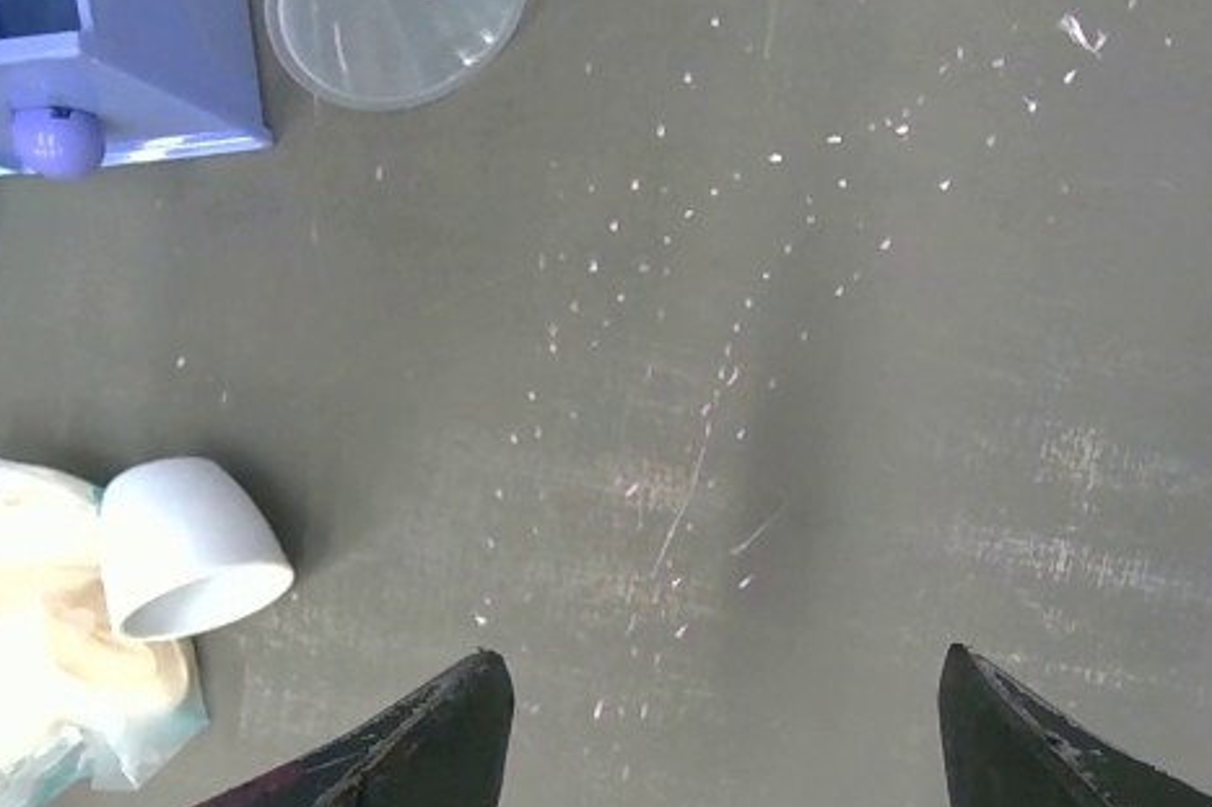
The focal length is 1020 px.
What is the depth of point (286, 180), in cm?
27.6
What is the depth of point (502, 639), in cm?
28.7
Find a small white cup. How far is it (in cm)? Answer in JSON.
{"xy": [193, 554], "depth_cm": 25.4}
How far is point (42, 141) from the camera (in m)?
0.234
